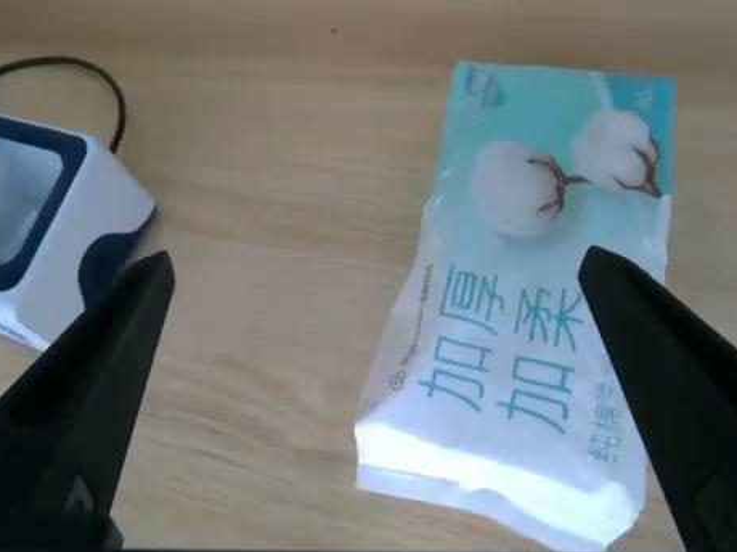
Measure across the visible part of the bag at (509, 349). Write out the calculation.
Physical size ~ 21.1 cm
Endpoints: (494, 519), (536, 68)
Apparent size = sqrt((536 - 494)**2 + (519 - 68)**2) = 453 px
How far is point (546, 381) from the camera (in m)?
0.20
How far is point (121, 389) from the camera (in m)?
0.09
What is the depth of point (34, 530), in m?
0.06
